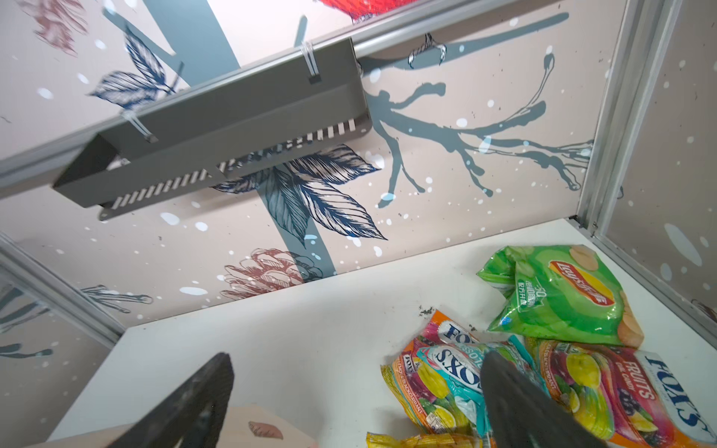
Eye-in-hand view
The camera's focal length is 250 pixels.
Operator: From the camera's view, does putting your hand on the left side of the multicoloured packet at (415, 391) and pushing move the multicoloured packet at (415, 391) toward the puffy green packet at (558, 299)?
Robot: Yes.
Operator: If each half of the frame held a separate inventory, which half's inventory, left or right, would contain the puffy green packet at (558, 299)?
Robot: Right.
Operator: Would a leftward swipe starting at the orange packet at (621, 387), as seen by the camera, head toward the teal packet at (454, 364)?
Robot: Yes.
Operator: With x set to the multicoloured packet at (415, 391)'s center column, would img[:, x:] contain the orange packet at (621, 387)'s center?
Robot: Yes.
